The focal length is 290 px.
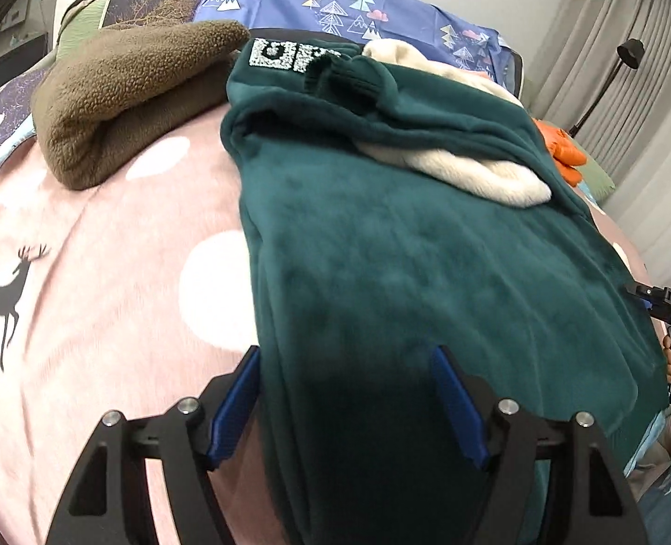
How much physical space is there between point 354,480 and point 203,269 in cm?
12.0

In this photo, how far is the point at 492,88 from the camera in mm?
313

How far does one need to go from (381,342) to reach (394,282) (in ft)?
0.12

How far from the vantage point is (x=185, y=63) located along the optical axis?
0.19 metres

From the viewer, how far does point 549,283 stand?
0.18 m

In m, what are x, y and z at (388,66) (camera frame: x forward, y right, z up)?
(0.233, 0.052, 0.212)

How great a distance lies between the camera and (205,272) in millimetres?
135

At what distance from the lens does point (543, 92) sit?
3.451ft

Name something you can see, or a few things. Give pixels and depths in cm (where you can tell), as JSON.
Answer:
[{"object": "pink dotted bedspread", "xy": [114, 282], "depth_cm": 12.3}, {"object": "brown fleece", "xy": [128, 96]}, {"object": "green fleece garment", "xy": [393, 268], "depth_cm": 15.2}]

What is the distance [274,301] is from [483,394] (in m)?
0.09

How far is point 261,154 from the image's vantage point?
18.8 cm

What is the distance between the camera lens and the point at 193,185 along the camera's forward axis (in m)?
0.18

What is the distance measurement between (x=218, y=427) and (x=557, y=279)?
0.25m

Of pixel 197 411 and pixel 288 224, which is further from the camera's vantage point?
pixel 288 224

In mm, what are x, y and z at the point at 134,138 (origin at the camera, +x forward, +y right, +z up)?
(198, -192, 128)

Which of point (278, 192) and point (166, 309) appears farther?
point (278, 192)

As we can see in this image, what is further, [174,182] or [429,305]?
[174,182]

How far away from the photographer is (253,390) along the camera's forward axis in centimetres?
9.8
